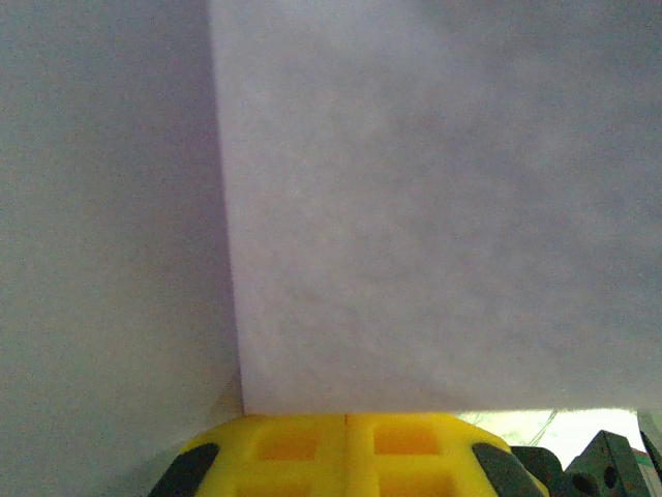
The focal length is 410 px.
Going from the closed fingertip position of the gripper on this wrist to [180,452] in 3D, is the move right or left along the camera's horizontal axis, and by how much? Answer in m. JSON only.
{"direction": "left", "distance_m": 0.025}

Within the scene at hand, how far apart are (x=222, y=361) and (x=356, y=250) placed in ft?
0.089

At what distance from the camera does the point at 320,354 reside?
7.0 centimetres

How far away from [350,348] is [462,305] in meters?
0.020

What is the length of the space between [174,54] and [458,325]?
0.057m

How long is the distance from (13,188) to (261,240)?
3.1 centimetres

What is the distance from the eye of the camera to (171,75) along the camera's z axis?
0.039 meters

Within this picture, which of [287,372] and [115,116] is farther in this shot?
[287,372]

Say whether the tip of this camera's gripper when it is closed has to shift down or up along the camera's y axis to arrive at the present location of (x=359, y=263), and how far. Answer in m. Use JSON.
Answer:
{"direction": "up", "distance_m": 0.033}

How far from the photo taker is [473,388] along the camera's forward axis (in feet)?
0.234

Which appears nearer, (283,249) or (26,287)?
(26,287)

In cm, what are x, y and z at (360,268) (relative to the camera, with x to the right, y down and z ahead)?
(0.4, 0.3, 6.7)

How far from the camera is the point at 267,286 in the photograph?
0.064m

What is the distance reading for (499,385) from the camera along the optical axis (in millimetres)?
71

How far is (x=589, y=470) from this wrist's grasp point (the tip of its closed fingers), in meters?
0.112

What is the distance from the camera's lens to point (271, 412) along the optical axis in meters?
0.073

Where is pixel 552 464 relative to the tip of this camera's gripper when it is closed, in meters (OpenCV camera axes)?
(0.073, 0.039, 0.045)

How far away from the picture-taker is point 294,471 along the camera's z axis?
57 millimetres

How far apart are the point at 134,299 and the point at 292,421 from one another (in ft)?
0.122

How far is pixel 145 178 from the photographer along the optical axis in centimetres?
4.2

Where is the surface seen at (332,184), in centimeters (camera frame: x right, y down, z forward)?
(-0.1, -1.0, 6.1)

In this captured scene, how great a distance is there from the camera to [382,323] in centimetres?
7.0

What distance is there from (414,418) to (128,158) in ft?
0.196

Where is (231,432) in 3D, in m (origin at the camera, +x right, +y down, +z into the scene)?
(-0.017, 0.030, 0.066)

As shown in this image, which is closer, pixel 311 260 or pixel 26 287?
pixel 26 287
